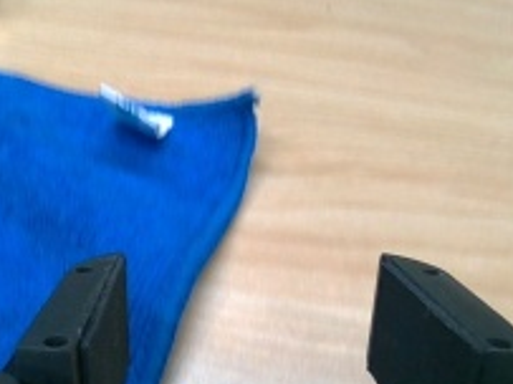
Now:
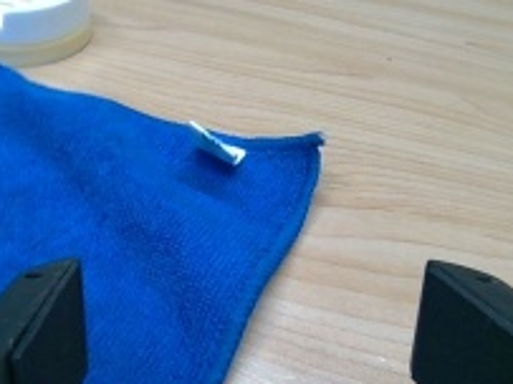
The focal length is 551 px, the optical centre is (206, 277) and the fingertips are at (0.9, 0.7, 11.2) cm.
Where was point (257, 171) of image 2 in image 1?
[186, 141]
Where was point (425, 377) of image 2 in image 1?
[379, 368]
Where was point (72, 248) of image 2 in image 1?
out of view
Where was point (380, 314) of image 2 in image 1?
[337, 295]
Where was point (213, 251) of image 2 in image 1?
[135, 239]
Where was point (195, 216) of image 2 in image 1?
[114, 199]
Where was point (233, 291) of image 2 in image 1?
[161, 285]
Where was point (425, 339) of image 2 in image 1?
[379, 333]
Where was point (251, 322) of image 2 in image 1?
[185, 319]
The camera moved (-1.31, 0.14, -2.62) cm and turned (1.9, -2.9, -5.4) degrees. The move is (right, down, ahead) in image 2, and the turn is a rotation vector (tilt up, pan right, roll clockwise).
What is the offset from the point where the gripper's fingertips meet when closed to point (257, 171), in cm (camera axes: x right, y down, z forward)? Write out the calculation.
In image 1: (186, 141)
Lens distortion: small
Without the rotation = (186, 141) rotated by (-1.9, 2.9, 5.4) degrees = (226, 160)
Disparity in x = 226 - 257 = -31 px
Pixels from centre = 226 - 206 = 20 px
Depth = (focal length * move right - pixels from centre * move ahead) / disparity = (551 * (-1.31) - 20 * (-2.62)) / (-31) = (-721.81 - (-52.4)) / (-31) = -669.41 / (-31) = 21.6 cm
Right of the camera = (x - centre x) * depth / focal length = (257 - 206) * 21.6 / 551 = 2.0 cm
Down from the camera = (y - centre y) * depth / focal length = (171 - 277) * 21.6 / 551 = -4.2 cm
From the fingertips = (right, down, depth) - fingertips = (2.0, -4.2, 21.6) - (0.9, 0.7, 11.2) = (1.1, -4.9, 10.4) cm
Would closing now pinch that exact spot? no
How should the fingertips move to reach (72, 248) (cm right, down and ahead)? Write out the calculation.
In image 1: out of view, so can't triangulate
Depth ≈ 18.4 cm
Right of the camera = (x - centre x) * depth / focal length = (72 - 206) * 18.4 / 551 = -4.5 cm
Down from the camera = (y - centre y) * depth / focal length = (248 - 277) * 18.4 / 551 = -1.0 cm
From the fingertips = (right, down, depth) - fingertips = (-4.5, -1.0, 18.4) - (0.9, 0.7, 11.2) = (-5.4, -1.7, 7.2) cm
Would closing now pinch that exact spot? no
